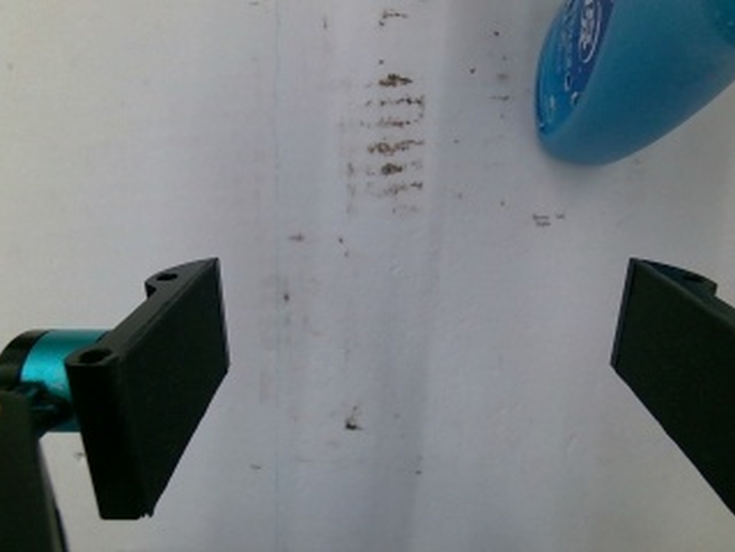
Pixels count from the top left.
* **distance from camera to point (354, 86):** 0.26 metres
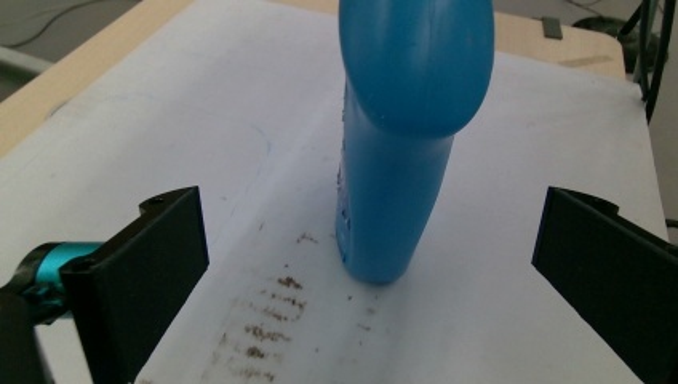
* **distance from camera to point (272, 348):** 0.20 metres
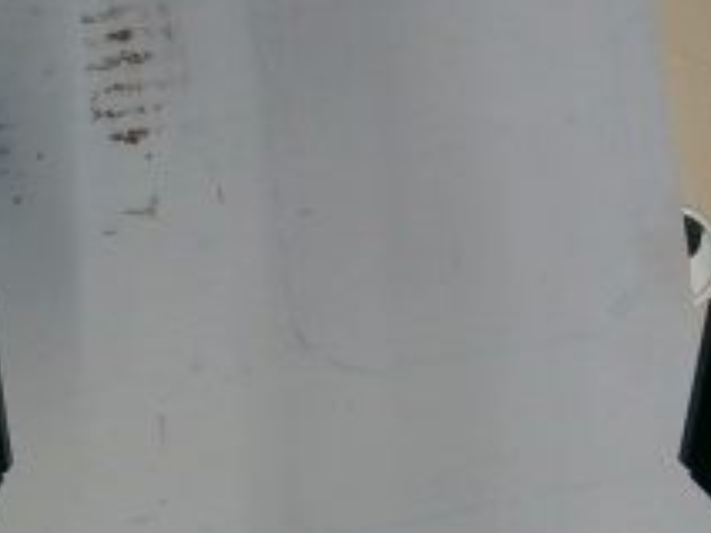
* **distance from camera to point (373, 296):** 0.34 metres
